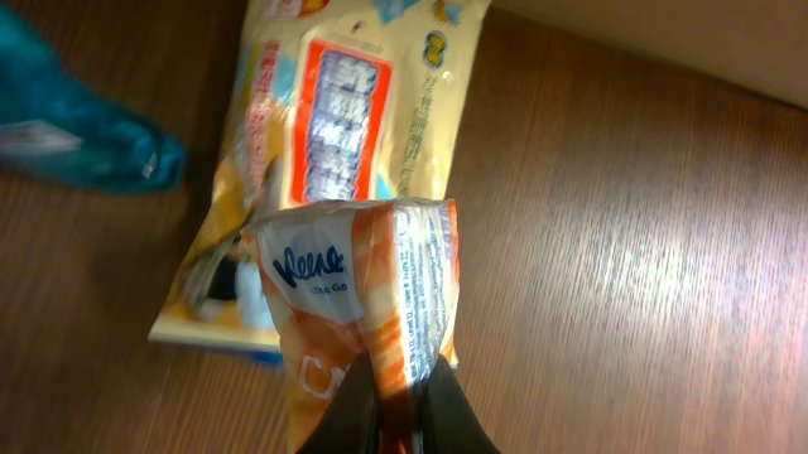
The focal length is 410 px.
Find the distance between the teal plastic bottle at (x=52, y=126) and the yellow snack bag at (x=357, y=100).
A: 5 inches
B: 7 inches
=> A: 5 inches
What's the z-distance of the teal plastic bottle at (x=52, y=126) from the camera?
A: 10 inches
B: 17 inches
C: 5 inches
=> C: 5 inches
